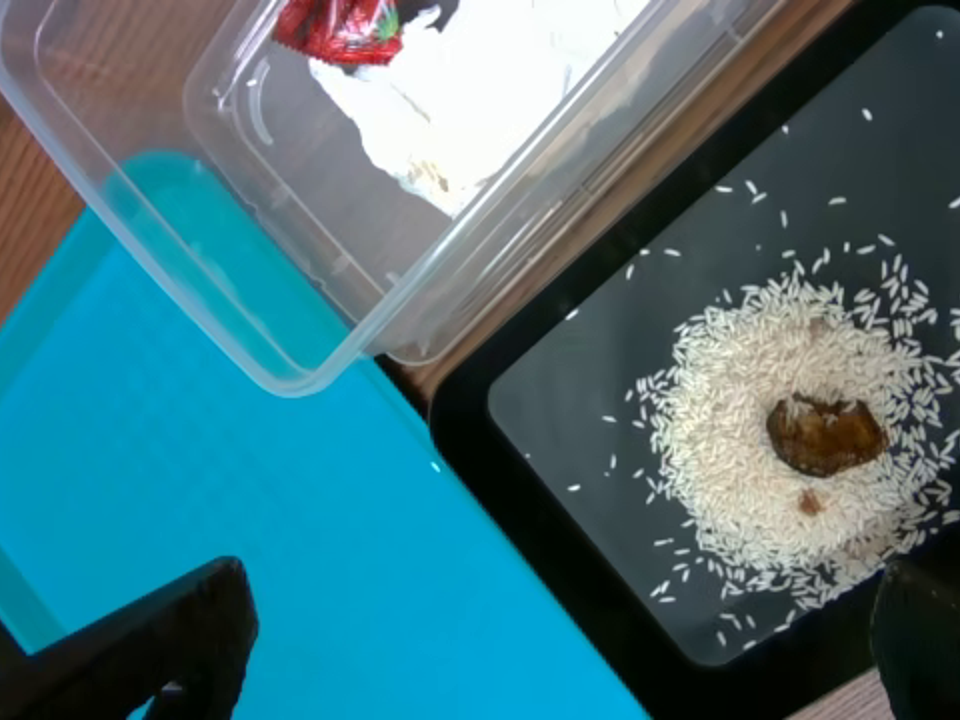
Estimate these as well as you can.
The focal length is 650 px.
For the fingertips to be even with the rice at <767, 461>, the arm must advance 15.9 cm.
The sideways correction needed to align the end effector with the rice at <767, 461> is 8.6 cm right.
